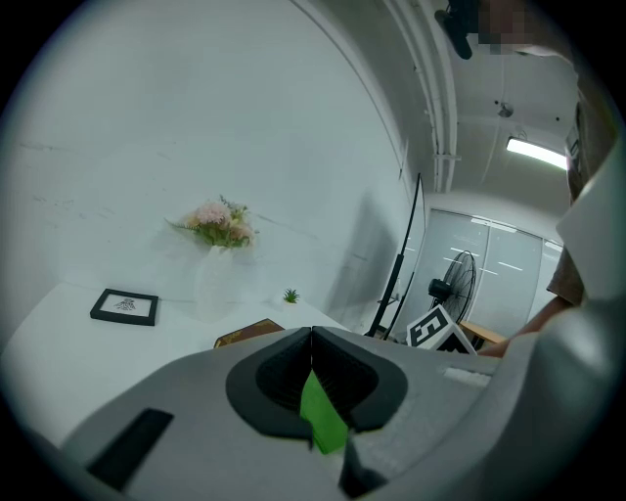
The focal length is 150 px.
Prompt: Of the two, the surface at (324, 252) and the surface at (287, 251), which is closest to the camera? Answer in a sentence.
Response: Of the two, the surface at (324, 252) and the surface at (287, 251), the one nearest the camera is the surface at (287, 251).

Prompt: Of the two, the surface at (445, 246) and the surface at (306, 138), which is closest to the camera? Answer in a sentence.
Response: Of the two, the surface at (445, 246) and the surface at (306, 138), the one nearest the camera is the surface at (306, 138).

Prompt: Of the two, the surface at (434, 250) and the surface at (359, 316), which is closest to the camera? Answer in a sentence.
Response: Of the two, the surface at (434, 250) and the surface at (359, 316), the one nearest the camera is the surface at (359, 316).

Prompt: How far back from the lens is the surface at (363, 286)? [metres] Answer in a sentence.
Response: Judging by eye, the surface at (363, 286) is 1.33m from the camera.

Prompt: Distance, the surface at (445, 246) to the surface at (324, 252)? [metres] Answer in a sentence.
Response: Going straight from the surface at (445, 246) to the surface at (324, 252) covers 2.84m.

